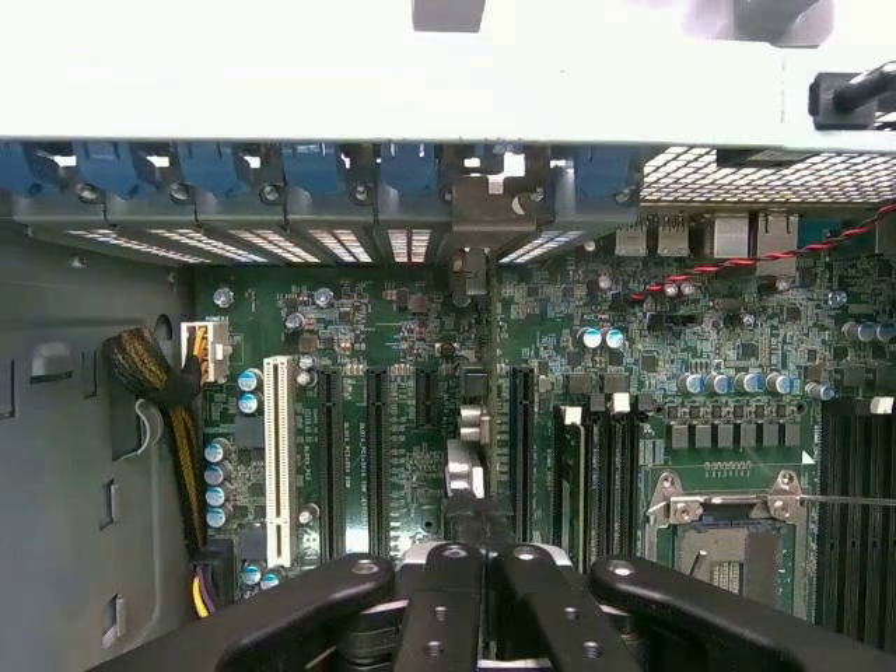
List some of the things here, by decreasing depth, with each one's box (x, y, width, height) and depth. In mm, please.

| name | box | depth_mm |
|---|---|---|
| black memory slot | [816, 400, 80, 251] | 251 |
| green computer motherboard | [196, 246, 697, 371] | 246 |
| blue silver capacitor | [735, 372, 29, 21] | 239 |
| black memory slot | [365, 368, 26, 189] | 238 |
| black memory slot | [318, 368, 28, 193] | 236 |
| blue silver capacitor | [601, 328, 23, 22] | 236 |
| black memory slot | [508, 367, 27, 175] | 235 |
| black memory slot | [416, 367, 22, 61] | 234 |
| blue silver capacitor | [259, 568, 24, 23] | 232 |
| blue silver capacitor | [241, 563, 22, 24] | 232 |
| blue silver capacitor | [206, 504, 26, 25] | 227 |
| blue silver capacitor | [203, 438, 29, 25] | 227 |
| blue silver capacitor | [203, 461, 29, 25] | 227 |
| blue silver capacitor | [237, 392, 25, 24] | 227 |
| blue silver capacitor | [204, 482, 30, 25] | 227 |
| blue silver capacitor | [237, 368, 26, 24] | 226 |
| white expansion slot | [263, 356, 34, 211] | 221 |
| black cable bundle | [104, 326, 102, 228] | 164 |

